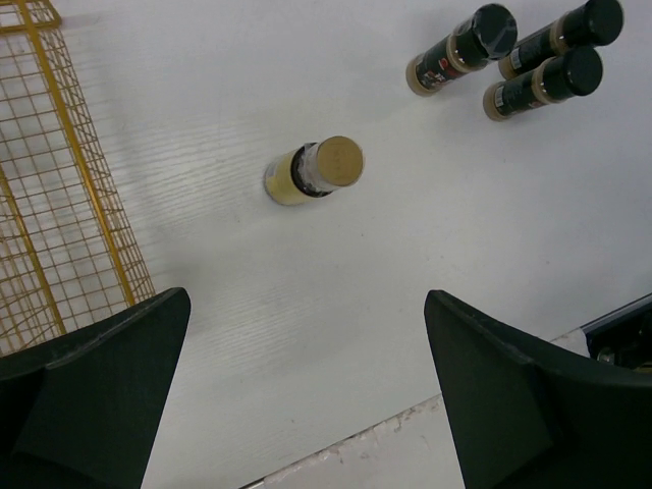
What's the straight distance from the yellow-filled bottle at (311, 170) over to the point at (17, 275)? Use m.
0.253

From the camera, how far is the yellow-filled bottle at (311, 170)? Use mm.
226

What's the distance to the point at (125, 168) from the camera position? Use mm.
325

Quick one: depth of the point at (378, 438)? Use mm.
411

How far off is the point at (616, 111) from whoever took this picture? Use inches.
18.4

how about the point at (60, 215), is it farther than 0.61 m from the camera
no

